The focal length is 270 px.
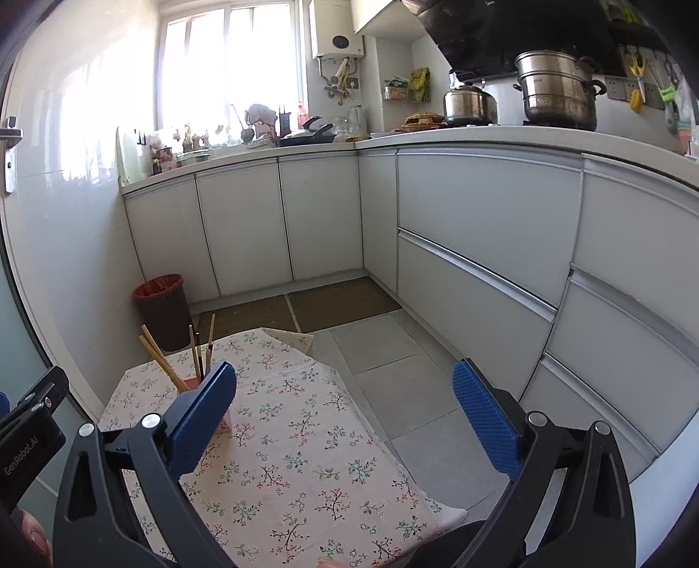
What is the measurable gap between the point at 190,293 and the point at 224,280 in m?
0.21

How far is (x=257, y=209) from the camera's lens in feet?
3.97

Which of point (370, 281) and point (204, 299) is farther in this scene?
point (370, 281)

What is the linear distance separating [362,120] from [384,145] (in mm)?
797

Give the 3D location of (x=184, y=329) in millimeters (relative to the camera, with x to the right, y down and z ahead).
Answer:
(-747, 189, 1084)

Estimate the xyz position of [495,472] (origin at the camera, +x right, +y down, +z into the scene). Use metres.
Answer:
(0.400, 0.490, 0.509)

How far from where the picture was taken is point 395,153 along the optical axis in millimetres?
933

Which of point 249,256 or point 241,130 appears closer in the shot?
point 249,256

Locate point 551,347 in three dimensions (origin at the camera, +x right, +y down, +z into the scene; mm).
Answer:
(472, 133, 471)

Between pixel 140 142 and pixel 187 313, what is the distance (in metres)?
1.08

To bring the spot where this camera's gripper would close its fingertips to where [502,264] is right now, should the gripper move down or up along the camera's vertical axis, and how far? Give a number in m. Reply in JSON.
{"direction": "up", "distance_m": 0.099}

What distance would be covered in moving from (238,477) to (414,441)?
498 millimetres

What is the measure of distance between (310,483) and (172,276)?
1167 mm

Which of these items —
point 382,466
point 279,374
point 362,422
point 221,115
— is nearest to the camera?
point 382,466

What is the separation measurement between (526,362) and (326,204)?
1125 millimetres

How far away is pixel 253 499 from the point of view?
0.31 m

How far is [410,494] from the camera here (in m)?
0.32

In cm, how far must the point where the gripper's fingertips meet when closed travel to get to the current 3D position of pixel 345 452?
36.2

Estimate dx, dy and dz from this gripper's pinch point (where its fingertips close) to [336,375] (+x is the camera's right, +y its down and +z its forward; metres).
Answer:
(-0.021, 0.168, 0.489)

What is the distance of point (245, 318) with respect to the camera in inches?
50.79

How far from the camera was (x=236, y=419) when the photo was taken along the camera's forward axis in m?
0.47

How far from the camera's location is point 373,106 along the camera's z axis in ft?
4.80

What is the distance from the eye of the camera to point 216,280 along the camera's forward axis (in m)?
1.29

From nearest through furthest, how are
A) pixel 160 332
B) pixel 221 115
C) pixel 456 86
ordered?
1. pixel 456 86
2. pixel 160 332
3. pixel 221 115

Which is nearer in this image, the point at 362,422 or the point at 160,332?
the point at 362,422

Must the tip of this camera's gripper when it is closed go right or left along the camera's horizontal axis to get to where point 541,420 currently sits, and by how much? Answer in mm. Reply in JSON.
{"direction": "right", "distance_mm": 62}

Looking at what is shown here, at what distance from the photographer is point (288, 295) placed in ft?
4.83
